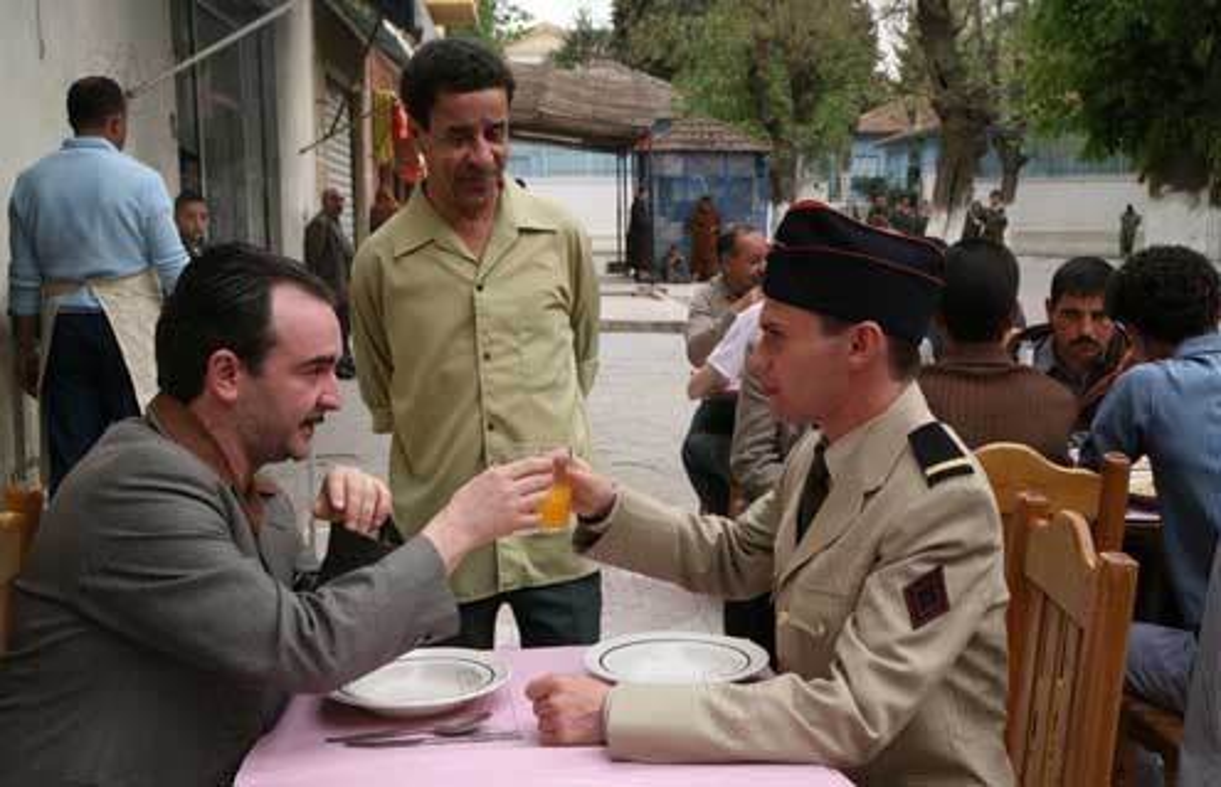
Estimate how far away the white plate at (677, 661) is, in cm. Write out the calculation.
Edge pixels: (584, 659), (770, 659)
Physical span parallel to the image plane ≈ 30.9 cm
Span in the image = 770 − 584 = 186 px
Focal length ≈ 1240 px
Distance = focal length × physical span ÷ span in the image = 1240 × 30.9 ÷ 186 = 206.0 cm
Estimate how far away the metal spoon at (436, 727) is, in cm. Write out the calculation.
Edge pixels: (326, 741), (491, 714)
Physical span parallel to the image plane ≈ 24.7 cm
Span in the image = √((491 − 326)² + (741 − 714)²) = 167 px
Distance = focal length × physical span ÷ span in the image = 1240 × 24.7 ÷ 167 = 183.4 cm
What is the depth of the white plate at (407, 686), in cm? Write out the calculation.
Edge pixels: (329, 693), (506, 671)
Physical span parallel to the image plane ≈ 29.1 cm
Span in the image = √((506 − 329)² + (693 − 671)²) = 178 px
Distance = focal length × physical span ÷ span in the image = 1240 × 29.1 ÷ 178 = 202.7 cm
